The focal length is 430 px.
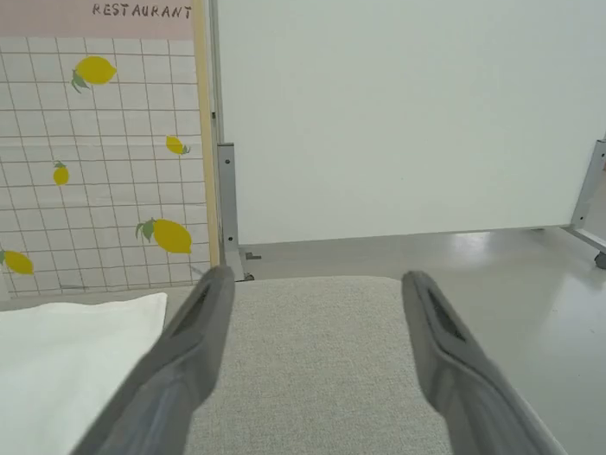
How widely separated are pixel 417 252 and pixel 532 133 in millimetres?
485

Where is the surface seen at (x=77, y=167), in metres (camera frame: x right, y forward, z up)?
(-0.466, 0.882, 0.124)

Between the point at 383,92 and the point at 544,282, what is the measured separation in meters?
0.714

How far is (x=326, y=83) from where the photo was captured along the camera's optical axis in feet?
3.524

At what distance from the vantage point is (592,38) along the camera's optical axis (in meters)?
1.166

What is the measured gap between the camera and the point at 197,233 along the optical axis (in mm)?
994

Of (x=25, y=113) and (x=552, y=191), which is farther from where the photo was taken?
(x=552, y=191)

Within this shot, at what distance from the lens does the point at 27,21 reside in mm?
760

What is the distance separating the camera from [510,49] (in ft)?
3.717

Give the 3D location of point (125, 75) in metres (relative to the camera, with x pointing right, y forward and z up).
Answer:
(-0.342, 0.830, 0.293)

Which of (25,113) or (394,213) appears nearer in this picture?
(25,113)

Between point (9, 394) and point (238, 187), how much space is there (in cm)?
84.0

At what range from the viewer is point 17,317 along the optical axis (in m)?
0.433

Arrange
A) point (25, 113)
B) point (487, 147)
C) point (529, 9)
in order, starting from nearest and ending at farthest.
point (25, 113)
point (529, 9)
point (487, 147)

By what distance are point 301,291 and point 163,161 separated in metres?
0.539

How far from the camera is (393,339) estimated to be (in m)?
0.441

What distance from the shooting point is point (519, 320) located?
3.478ft

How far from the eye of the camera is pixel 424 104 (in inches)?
45.14

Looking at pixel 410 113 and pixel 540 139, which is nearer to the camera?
pixel 410 113

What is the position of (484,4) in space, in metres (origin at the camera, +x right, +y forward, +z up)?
(0.454, 1.070, 0.555)

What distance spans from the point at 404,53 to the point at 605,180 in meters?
1.618

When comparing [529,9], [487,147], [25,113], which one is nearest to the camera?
[25,113]

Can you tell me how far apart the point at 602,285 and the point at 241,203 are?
41.56 inches
